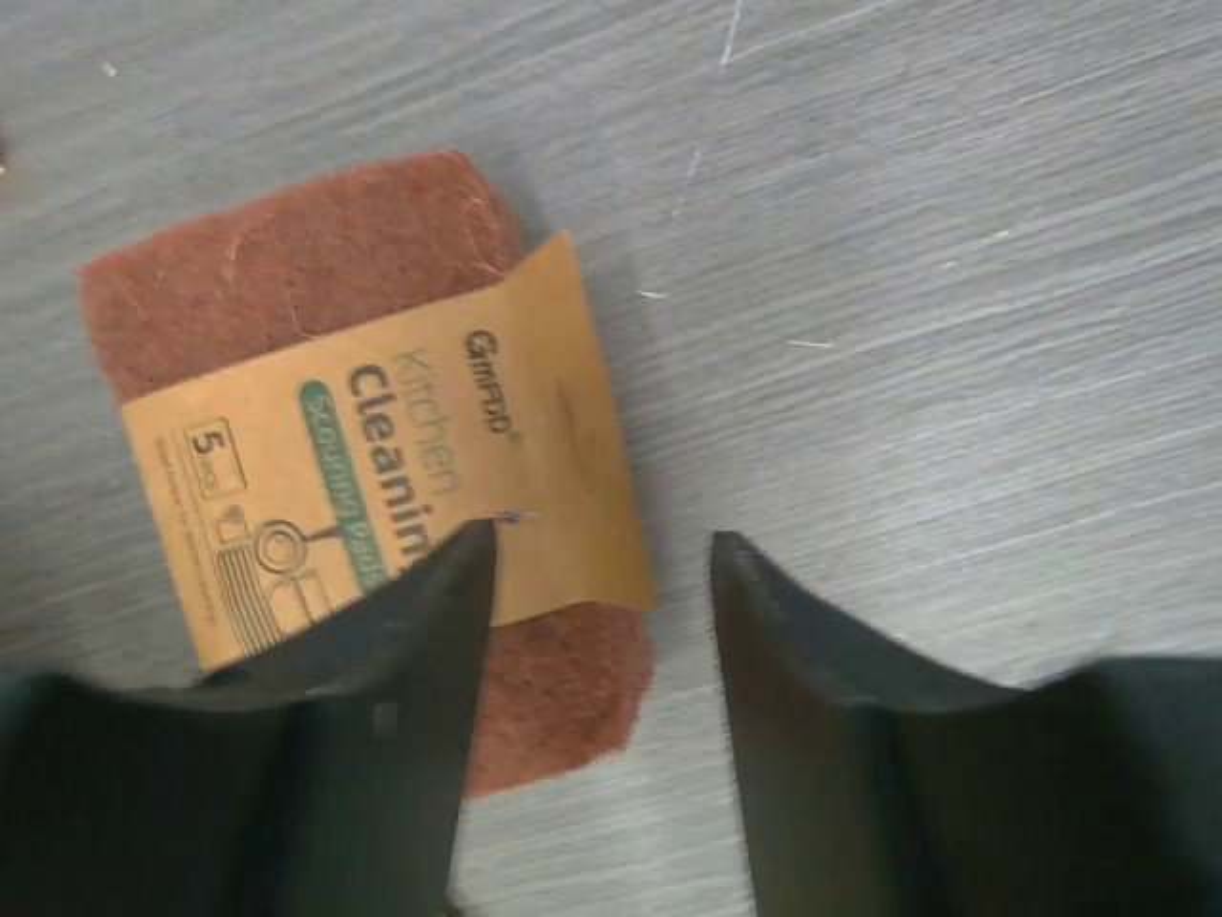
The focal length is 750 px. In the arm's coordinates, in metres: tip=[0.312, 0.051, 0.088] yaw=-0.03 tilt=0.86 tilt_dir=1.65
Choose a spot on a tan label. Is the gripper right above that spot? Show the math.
Tan label: at (308, 469)
Spot straight below the gripper: (614, 534)
Error right in the image ≈ -0.069 m
Error up in the image ≈ 0.014 m
Image right, in the arm's axes = (cos(yaw), sin(yaw)) = (cos(-0.03), sin(-0.03)) = (1.000, -0.030)
Image up, in the arm's axes = (-sin(yaw), cos(yaw)) = (0.030, 1.000)
Move = error right · image right + error up · image up = -0.069 · (1.000, -0.030) + 0.014 · (0.030, 1.000) = (-0.069, 0.016) m
Goal = tip + move = (0.312, 0.051) + (-0.069, 0.016) = (0.243, 0.067) m
Length of the move = √((-0.069)² + 0.016²) = 0.071 m
Lined up (within 0.02 m)? 0.071 ≥ 0.02, so no
